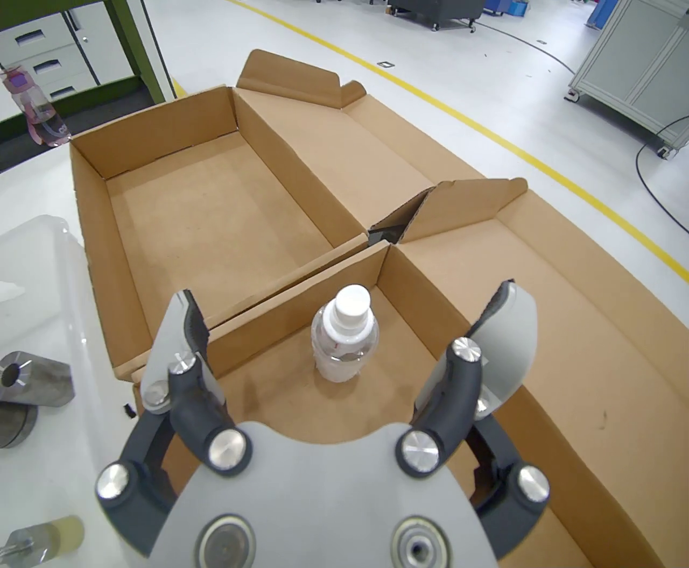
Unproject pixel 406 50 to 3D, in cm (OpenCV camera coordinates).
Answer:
(65.2, -199.4, 220.1)

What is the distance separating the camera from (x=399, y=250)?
21.5cm

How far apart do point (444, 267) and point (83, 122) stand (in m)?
1.133

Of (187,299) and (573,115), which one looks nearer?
(187,299)

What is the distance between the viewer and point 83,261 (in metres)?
0.195

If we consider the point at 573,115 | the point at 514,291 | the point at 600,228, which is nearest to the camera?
the point at 514,291

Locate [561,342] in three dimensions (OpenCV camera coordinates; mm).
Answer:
(189, 59, 201)

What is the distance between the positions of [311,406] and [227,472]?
17.6cm

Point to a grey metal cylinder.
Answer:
[33,376]

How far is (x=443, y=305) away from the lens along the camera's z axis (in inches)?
7.80

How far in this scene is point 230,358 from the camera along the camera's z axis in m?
0.211

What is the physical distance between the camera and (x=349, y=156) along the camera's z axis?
31.4 cm

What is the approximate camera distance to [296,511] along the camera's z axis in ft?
0.157

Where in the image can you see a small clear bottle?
(344, 343)

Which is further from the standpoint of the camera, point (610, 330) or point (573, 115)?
point (573, 115)

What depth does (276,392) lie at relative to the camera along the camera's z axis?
0.219 m

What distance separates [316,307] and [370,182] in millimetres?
154

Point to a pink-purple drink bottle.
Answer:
(37, 113)

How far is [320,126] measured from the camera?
0.356 m

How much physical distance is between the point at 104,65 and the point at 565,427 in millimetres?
2319
